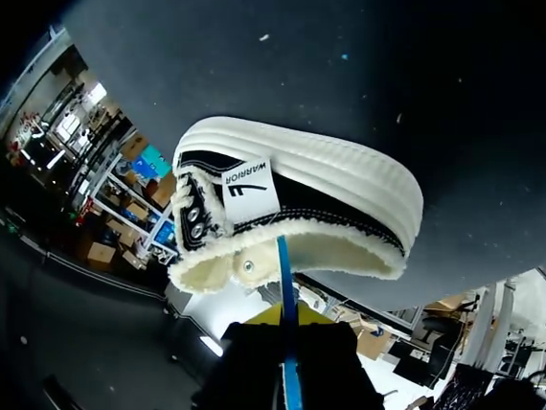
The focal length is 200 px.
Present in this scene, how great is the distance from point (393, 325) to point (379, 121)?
1.421 metres

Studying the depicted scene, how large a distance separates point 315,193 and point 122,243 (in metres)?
3.535

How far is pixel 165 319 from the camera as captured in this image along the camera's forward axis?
3595mm

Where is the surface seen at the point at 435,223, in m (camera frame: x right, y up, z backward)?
(0.110, -0.009, -0.103)

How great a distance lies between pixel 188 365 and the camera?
2891 mm

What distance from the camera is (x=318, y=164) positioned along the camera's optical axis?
0.345 ft

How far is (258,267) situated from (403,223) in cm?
12.6

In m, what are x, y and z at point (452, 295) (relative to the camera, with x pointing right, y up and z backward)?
(0.218, -0.104, -0.152)

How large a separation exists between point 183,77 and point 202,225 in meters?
0.128

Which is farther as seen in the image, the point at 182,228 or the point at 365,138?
the point at 182,228

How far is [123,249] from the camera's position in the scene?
8.319 feet

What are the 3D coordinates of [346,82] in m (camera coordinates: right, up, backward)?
(0.032, 0.057, -0.075)

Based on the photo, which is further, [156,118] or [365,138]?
[156,118]

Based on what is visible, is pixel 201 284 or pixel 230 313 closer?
pixel 201 284

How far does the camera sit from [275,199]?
4.23 inches

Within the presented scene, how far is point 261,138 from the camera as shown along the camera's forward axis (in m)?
0.133

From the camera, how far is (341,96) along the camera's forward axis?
8.3cm

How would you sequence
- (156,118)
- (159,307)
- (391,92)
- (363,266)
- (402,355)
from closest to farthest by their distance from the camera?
(391,92) → (363,266) → (156,118) → (402,355) → (159,307)

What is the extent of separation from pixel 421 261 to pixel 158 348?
14.671 feet

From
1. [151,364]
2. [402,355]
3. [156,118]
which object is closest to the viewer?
[156,118]

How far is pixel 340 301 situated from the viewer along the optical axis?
3.998 feet

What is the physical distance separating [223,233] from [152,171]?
1.570 meters

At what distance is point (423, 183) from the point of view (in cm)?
8.9
